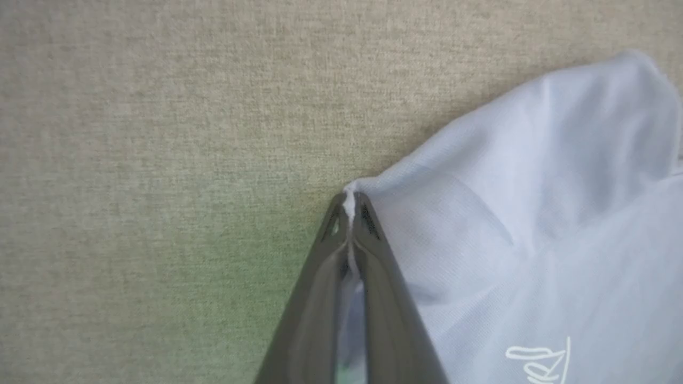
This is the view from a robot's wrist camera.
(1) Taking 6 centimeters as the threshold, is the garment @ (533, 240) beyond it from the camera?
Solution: Yes.
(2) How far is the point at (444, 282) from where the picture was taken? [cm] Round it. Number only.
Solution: 10
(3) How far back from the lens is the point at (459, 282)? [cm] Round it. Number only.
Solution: 10
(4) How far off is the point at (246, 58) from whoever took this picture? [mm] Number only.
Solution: 90
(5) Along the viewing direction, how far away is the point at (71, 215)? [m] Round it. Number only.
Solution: 0.09
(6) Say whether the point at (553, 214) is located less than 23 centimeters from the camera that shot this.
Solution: Yes.
